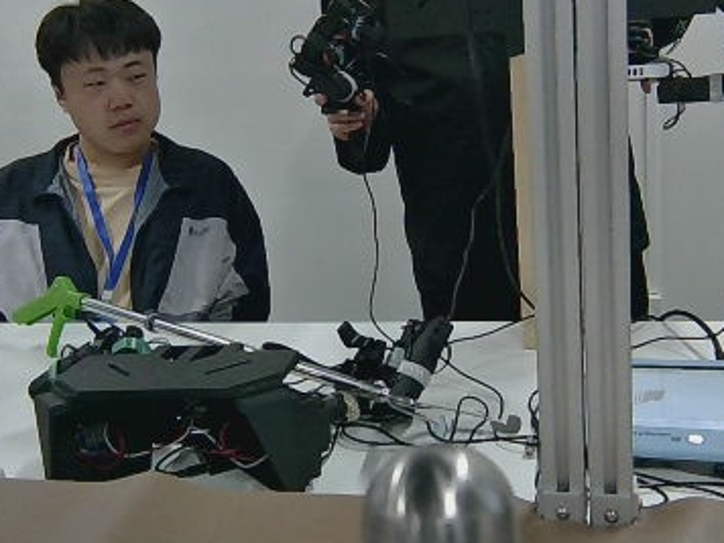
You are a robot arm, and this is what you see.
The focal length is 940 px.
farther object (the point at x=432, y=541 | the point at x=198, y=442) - The point at x=198, y=442.
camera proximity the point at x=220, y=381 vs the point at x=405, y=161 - The point at x=220, y=381.
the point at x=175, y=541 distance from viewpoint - 27.4 in.
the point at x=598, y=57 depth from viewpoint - 22.6 in.
